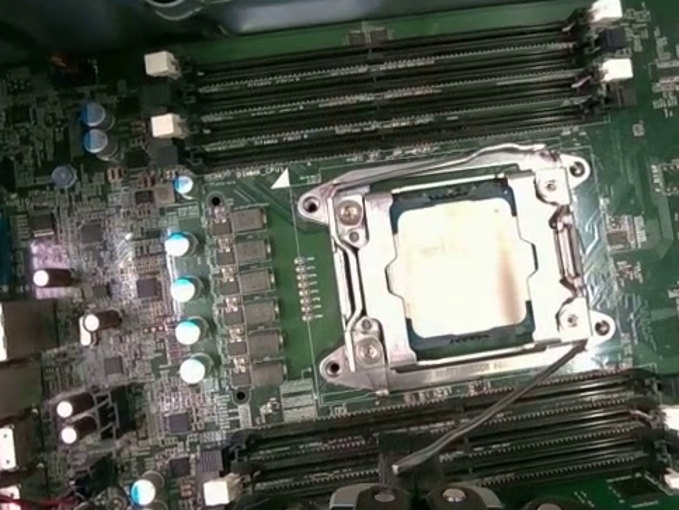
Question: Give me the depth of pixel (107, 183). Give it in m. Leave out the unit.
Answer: 0.194

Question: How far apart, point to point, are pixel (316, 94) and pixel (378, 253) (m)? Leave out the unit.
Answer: 0.058

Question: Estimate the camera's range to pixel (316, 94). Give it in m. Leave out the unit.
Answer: 0.190

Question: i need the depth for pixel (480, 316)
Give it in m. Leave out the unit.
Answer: 0.183

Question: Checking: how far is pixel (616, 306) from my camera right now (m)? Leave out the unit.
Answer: 0.189

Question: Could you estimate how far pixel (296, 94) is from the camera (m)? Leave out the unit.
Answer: 0.191

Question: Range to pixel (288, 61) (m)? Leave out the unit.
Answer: 0.190

